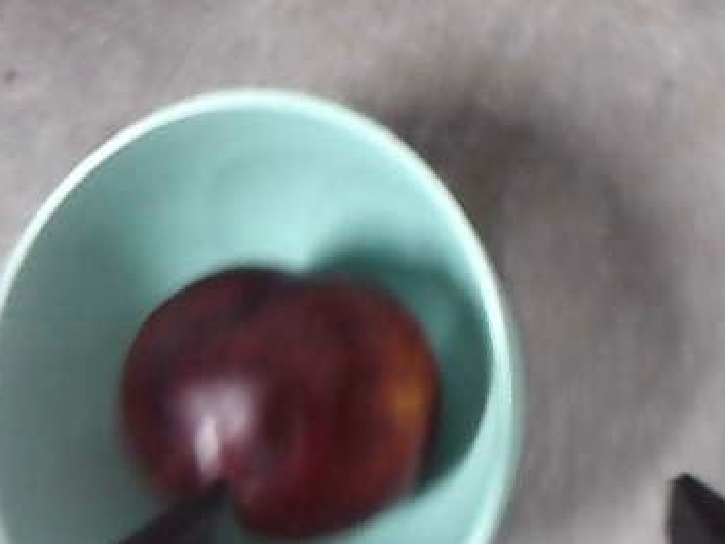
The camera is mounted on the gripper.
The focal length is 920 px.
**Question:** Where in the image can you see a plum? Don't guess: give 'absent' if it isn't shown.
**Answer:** <280, 399>

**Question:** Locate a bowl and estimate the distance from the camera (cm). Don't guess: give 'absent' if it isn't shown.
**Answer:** <40, 331>, 20.8 cm

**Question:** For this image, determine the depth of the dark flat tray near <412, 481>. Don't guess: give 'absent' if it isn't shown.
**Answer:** absent

